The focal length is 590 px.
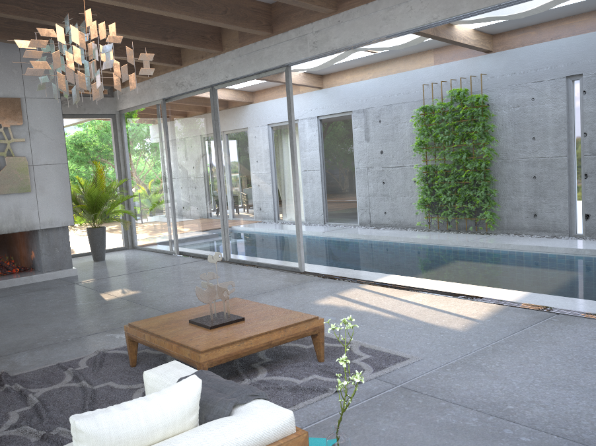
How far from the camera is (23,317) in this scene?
639cm

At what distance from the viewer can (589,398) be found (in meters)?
3.41

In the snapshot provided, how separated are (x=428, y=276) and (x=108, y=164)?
692 centimetres

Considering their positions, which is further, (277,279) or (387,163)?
(387,163)

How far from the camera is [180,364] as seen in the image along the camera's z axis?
2.89 m

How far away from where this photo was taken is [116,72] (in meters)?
3.55

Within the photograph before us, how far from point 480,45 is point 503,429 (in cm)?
799

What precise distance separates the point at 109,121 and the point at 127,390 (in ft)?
27.7

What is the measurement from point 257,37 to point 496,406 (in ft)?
19.3

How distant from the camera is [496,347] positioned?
439cm

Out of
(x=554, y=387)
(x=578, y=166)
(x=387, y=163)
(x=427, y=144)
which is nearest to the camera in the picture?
(x=554, y=387)

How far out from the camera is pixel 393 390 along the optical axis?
3.70m

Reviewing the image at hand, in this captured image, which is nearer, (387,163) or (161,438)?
(161,438)

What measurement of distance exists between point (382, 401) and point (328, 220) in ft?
33.1

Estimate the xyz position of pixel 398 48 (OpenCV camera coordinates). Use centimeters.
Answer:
(172, -298, 1006)

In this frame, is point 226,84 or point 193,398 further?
point 226,84

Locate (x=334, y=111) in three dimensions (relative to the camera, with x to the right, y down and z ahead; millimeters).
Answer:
(789, -2444, 12895)

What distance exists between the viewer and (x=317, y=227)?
1300 centimetres

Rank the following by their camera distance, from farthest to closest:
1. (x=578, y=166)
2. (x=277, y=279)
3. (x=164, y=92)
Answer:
(x=164, y=92) > (x=578, y=166) > (x=277, y=279)

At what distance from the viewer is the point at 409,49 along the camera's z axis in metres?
10.9

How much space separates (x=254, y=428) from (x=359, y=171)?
1063cm

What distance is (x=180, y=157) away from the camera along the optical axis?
1003 centimetres

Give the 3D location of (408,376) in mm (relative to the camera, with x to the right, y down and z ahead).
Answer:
(738, 1025, 3919)
